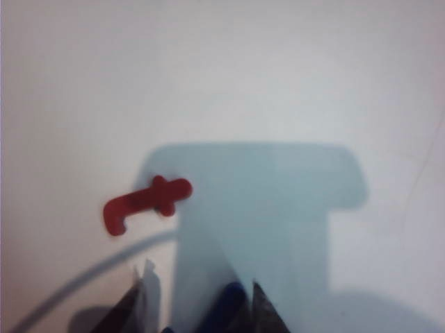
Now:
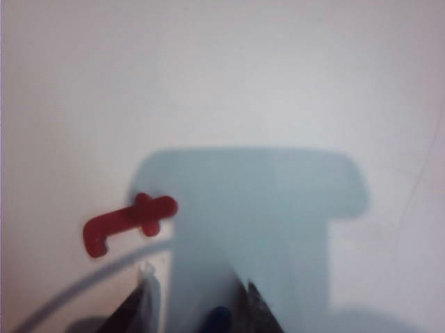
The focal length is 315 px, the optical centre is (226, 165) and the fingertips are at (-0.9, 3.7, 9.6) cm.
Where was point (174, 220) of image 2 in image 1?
[184, 208]
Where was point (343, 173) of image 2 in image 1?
[343, 166]
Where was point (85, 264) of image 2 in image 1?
[105, 243]
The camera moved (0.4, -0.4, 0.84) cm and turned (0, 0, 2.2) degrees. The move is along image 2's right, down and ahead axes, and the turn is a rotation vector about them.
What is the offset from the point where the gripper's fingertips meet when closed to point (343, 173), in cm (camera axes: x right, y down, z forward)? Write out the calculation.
In image 1: (343, 166)
Lens distortion: small, but the shift is too small to rely on once the turn is undone
Estimated depth ~ 11.4 cm
Right of the camera = (x - centre x) * depth / focal length = (343 - 226) * 11.4 / 315 = 4.2 cm
Down from the camera = (y - centre y) * depth / focal length = (173 - 165) * 11.4 / 315 = 0.3 cm
From the fingertips = (right, down, depth) - fingertips = (4.2, 0.3, 11.4) - (-0.9, 3.7, 9.6) = (5.1, -3.4, 1.8) cm
Would closing now pinch that exact spot? no
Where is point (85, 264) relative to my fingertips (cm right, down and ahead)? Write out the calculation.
In image 1: (105, 243)
Lens distortion: small
Without the rotation = (105, 243) rotated by (0, 0, -2.2) degrees = (108, 248)
Disparity in x = 108 - 85 = 23 px
Pixels from centre = 108 - 226 = -118 px
Depth = (focal length * move right - pixels from centre * move ahead) / disparity = (315 * 0.4 - (-118) * 0.84) / 23 = (126 - (-99.12)) / 23 = 225.12 / 23 = 9.8 cm
Right of the camera = (x - centre x) * depth / focal length = (85 - 226) * 9.8 / 315 = -4.4 cm
Down from the camera = (y - centre y) * depth / focal length = (264 - 165) * 9.8 / 315 = 3.1 cm
From the fingertips = (right, down, depth) - fingertips = (-4.4, 3.1, 9.8) - (-0.9, 3.7, 9.6) = (-3.5, -0.6, 0.2) cm
Would closing now pinch that exact spot? maybe
